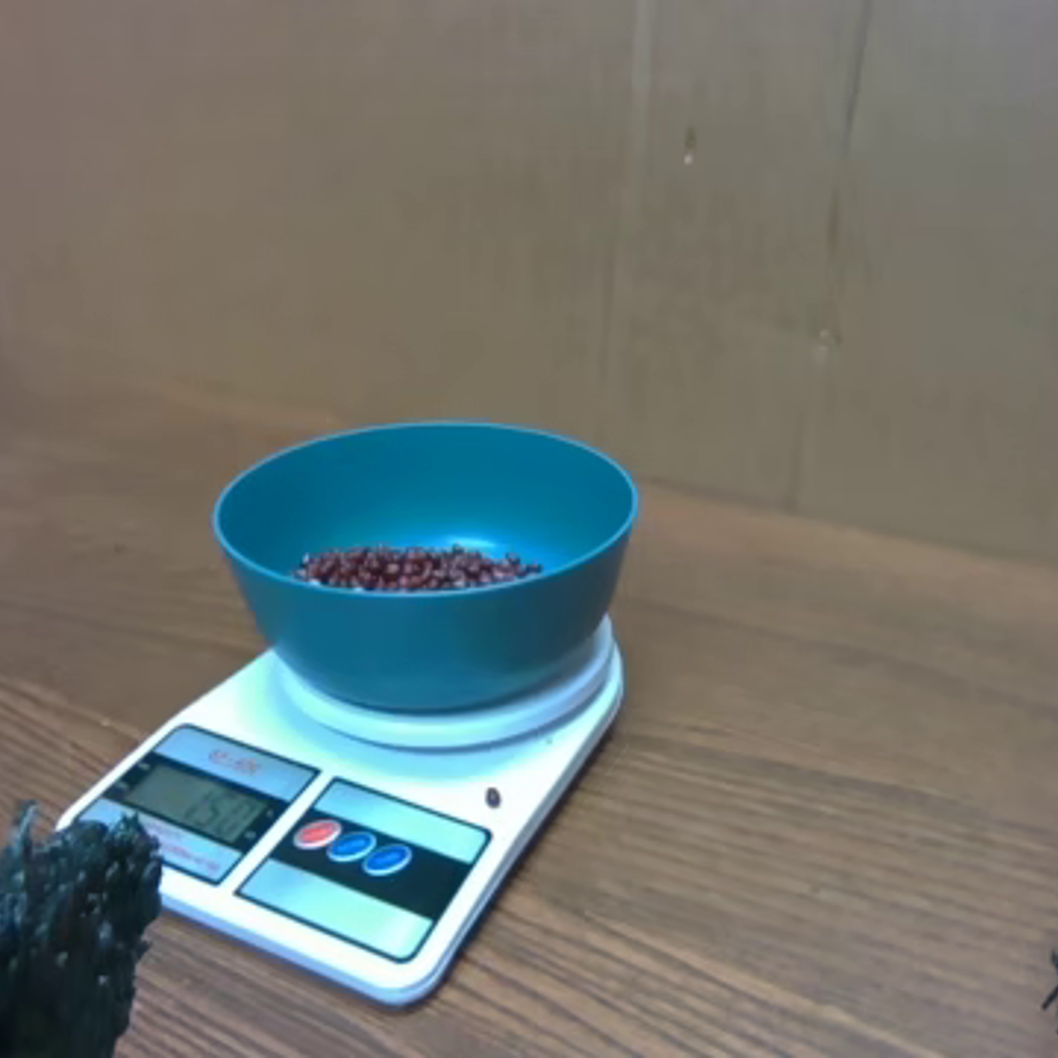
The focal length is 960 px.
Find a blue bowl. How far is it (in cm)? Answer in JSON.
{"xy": [504, 489], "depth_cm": 46.4}
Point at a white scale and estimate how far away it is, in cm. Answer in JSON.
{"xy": [342, 818], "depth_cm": 33.4}
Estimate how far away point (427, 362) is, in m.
0.730
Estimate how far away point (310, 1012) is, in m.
0.287
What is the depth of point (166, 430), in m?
0.731
